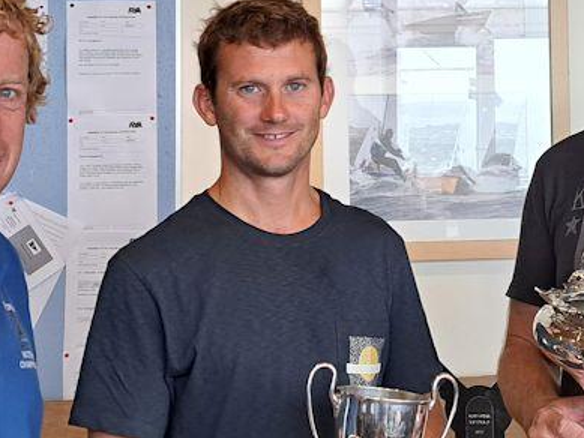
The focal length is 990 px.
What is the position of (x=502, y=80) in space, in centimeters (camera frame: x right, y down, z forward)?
(62, -41, 297)

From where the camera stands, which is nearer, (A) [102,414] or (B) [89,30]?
(A) [102,414]

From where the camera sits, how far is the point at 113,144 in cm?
286

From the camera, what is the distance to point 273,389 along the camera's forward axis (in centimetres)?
153

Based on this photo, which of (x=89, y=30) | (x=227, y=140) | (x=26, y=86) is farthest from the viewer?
(x=89, y=30)

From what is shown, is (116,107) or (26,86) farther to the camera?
(116,107)

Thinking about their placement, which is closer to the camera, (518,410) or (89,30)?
(518,410)

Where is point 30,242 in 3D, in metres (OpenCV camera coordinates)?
(-0.75, 0.07, 2.83)

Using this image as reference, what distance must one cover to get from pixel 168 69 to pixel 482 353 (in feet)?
4.19

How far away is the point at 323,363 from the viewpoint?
56.8 inches

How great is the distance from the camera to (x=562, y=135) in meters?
2.99

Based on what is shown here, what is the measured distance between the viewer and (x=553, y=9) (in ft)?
9.81

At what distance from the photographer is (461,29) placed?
2955 millimetres

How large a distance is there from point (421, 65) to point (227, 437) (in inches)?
66.9

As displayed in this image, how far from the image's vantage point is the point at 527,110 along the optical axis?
2984mm

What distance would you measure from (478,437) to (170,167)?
1188mm

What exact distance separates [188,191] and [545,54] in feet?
3.74

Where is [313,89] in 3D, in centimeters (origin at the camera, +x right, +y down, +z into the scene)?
(3, -21, 163)

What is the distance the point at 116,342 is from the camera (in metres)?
1.55

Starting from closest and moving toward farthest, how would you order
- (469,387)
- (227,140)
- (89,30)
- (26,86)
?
(26,86), (227,140), (469,387), (89,30)

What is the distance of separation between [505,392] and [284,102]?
2.27 ft

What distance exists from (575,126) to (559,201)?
137cm

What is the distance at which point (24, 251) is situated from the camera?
9.27 ft
